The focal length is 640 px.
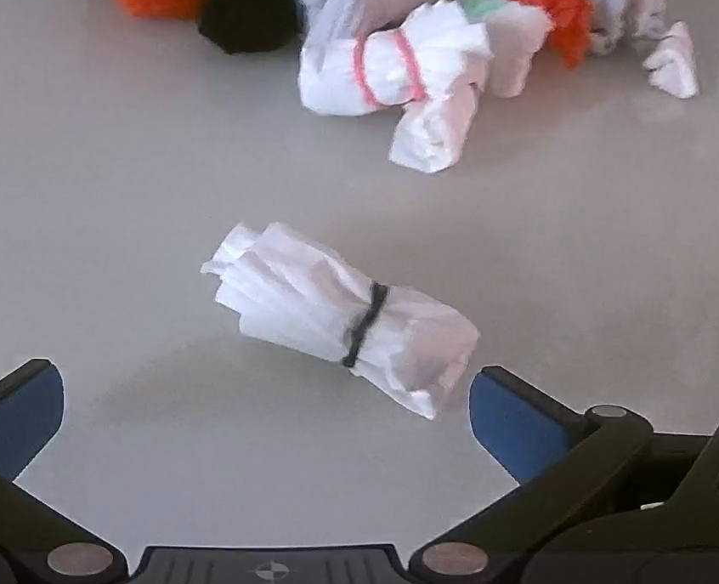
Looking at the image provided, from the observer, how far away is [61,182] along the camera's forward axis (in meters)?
0.197

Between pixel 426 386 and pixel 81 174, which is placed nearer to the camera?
pixel 426 386

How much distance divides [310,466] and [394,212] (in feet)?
0.299

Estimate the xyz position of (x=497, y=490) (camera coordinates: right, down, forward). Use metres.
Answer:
(0.036, 0.051, 0.157)

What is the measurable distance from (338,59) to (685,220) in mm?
149

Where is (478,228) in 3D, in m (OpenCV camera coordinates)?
(0.040, -0.021, 0.210)

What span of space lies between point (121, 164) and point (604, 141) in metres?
0.193

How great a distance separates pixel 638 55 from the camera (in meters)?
0.306

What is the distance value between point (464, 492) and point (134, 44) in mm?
221

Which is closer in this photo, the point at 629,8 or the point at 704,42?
the point at 629,8

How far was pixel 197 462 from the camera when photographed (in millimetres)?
150

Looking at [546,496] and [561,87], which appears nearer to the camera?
[546,496]

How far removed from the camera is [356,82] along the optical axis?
0.703 ft

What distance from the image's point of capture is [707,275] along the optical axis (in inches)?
8.40

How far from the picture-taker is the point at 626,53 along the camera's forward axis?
0.304 m

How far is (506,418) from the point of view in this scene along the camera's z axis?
122 millimetres

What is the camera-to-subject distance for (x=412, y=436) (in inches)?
6.43
